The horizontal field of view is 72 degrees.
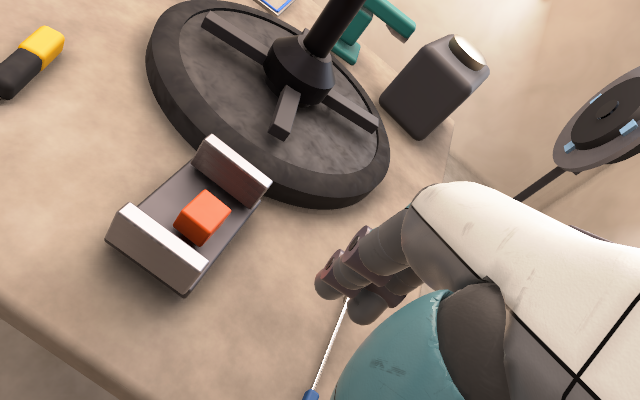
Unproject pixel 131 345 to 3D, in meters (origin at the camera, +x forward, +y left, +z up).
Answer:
(0.525, 0.223, -0.172)

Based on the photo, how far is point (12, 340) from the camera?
1145 mm

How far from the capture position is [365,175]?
2.978 feet

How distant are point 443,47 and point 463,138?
2.175m

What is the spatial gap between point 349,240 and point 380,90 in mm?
652

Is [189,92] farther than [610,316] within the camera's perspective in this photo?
Yes

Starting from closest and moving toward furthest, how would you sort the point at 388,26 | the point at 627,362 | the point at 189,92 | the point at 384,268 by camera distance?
the point at 627,362 < the point at 384,268 < the point at 189,92 < the point at 388,26

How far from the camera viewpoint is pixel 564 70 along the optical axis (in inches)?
109.83

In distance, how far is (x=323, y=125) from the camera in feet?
3.093

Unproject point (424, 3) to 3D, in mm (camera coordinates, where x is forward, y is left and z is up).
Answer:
(2838, -669, 1258)

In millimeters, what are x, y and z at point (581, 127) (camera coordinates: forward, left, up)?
(2013, -1187, 329)

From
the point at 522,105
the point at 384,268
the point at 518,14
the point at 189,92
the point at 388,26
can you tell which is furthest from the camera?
the point at 522,105

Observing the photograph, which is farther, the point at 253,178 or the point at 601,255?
the point at 253,178

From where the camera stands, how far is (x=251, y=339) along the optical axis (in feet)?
2.023

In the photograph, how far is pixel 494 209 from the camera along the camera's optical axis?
114mm

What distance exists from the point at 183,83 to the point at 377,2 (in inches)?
27.97

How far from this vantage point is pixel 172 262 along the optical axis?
521mm

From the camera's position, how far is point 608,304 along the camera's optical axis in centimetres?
7.3

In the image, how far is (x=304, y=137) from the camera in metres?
0.878

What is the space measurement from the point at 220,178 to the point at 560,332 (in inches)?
25.22

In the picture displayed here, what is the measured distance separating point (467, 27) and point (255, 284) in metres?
2.695

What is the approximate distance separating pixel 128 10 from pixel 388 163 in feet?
2.071

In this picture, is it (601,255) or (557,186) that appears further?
(557,186)
